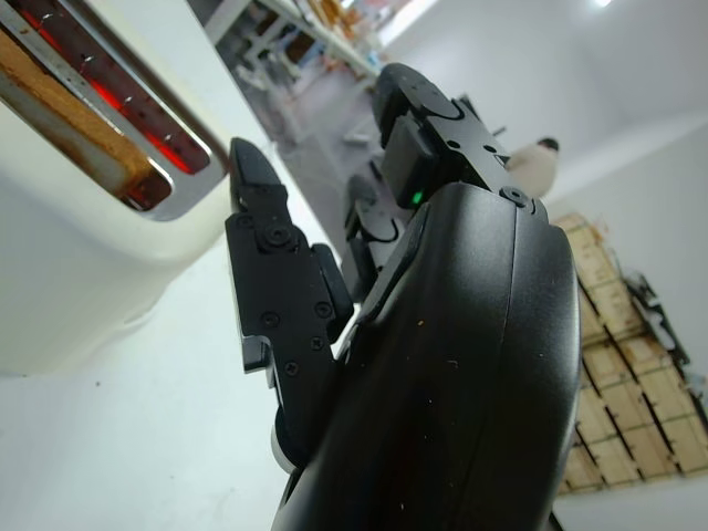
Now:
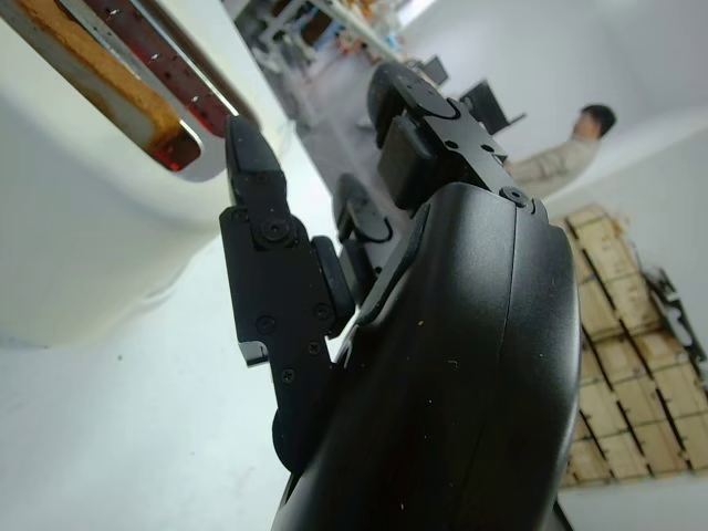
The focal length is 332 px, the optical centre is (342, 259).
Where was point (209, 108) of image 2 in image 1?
[183, 144]
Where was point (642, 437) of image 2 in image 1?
[631, 442]
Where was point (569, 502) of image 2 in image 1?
[562, 510]
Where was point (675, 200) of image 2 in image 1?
[651, 208]
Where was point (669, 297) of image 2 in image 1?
[650, 302]
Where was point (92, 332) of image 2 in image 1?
[69, 360]
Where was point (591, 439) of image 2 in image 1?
[581, 445]
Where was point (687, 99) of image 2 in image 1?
[659, 110]
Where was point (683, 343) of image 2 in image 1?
[666, 347]
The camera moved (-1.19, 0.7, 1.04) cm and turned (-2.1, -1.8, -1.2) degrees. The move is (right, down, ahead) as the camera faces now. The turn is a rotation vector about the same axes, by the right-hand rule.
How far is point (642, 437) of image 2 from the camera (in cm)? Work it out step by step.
Match in image 1: (631, 442)
Lens distortion: too large to triangulate
Depth ≈ 234.8 cm
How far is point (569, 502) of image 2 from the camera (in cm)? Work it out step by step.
Match in image 1: (562, 510)
Lens distortion: small
Corrected for the turn = (562, 510) rotated by (2.1, 1.8, 1.2) degrees = (566, 501)
Shift in x = 566 - 569 = -3 px, too small to triangulate
Depth ≈ 265.2 cm
